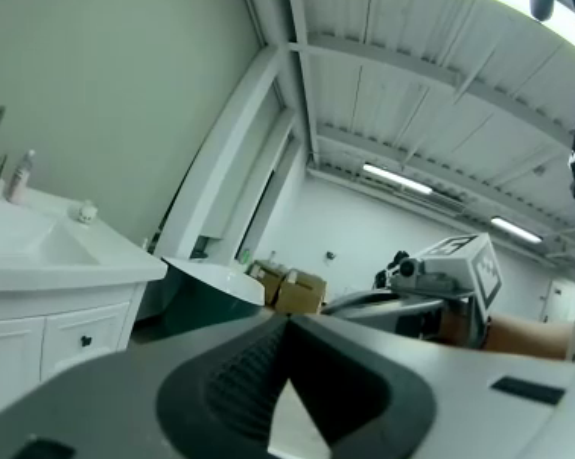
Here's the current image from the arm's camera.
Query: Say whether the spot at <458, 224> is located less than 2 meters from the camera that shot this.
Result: No.
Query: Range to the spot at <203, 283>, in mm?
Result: In this image, the depth of the spot at <203, 283> is roughly 1183 millimeters.
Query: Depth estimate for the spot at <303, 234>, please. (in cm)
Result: The camera sees the spot at <303, 234> at a depth of 451.4 centimeters.
